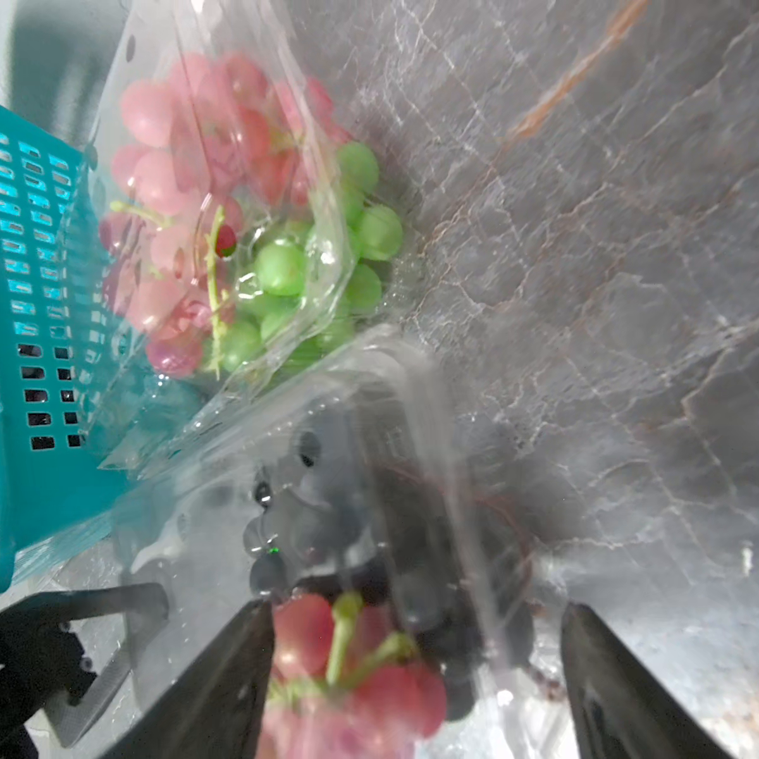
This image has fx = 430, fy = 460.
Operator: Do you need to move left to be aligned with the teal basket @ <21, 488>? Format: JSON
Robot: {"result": true}
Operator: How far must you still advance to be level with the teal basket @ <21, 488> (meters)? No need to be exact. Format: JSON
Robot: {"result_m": 0.08}
